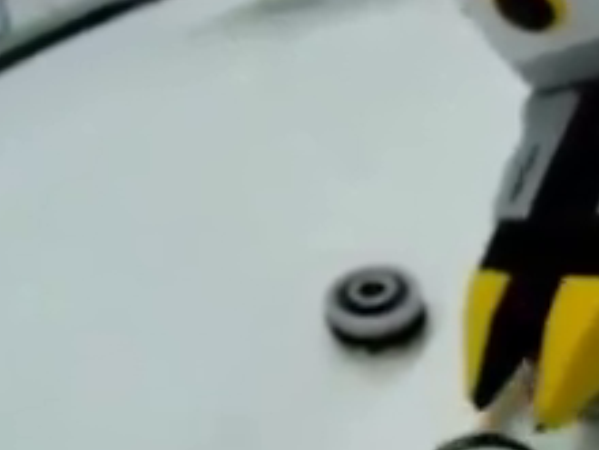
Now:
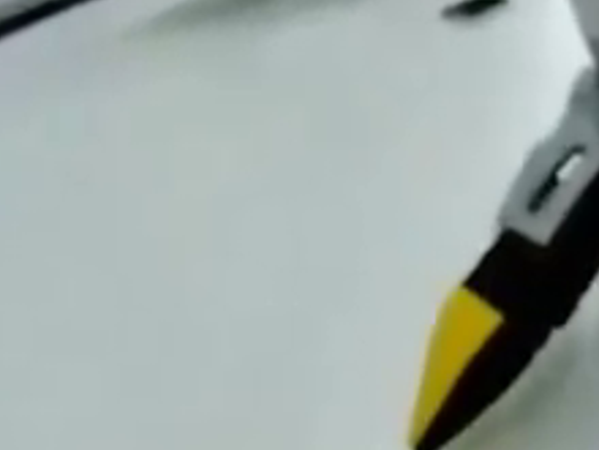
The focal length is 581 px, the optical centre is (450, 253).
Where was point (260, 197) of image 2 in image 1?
[302, 143]
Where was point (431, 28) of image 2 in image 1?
[458, 25]
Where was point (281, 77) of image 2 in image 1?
[324, 64]
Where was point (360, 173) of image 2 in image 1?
[374, 127]
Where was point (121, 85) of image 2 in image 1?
[194, 72]
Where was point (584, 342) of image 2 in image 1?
hidden
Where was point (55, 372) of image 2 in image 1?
[155, 244]
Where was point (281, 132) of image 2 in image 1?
[321, 102]
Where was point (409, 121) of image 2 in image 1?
[417, 93]
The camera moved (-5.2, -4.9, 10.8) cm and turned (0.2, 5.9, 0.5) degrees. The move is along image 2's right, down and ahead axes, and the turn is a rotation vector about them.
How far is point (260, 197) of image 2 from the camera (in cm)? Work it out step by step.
In image 1: (302, 143)
Lens distortion: too large to triangulate
Depth ≈ 28.5 cm
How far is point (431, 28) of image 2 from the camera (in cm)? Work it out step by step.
In image 1: (458, 25)
Lens distortion: too large to triangulate
Depth ≈ 54.8 cm
